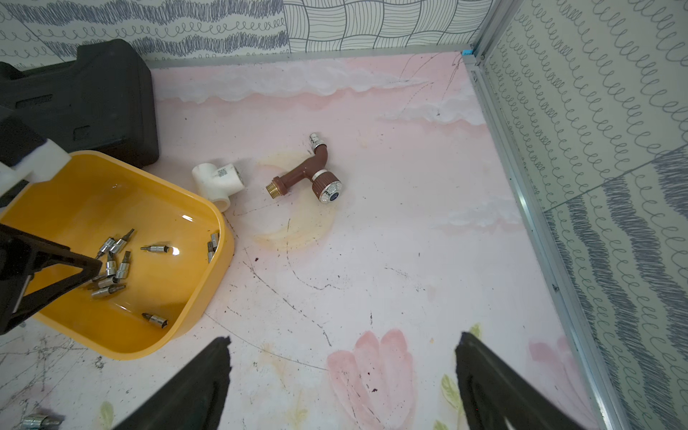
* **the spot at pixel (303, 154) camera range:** 15.1 inches
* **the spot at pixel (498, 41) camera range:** 18.8 inches
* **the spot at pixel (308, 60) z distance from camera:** 17.7 inches
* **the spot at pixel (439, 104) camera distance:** 16.8 inches
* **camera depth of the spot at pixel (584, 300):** 14.2 inches
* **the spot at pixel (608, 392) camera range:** 12.4 inches
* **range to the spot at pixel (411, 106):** 16.7 inches
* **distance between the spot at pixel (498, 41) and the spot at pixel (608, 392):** 22.1 inches
